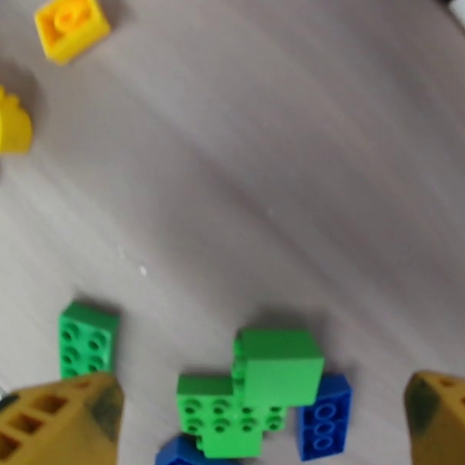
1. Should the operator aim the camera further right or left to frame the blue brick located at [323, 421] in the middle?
right
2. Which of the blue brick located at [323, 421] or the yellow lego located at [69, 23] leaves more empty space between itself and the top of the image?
the blue brick
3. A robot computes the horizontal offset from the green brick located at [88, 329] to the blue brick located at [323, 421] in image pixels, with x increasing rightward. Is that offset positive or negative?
positive
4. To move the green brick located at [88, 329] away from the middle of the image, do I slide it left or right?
left
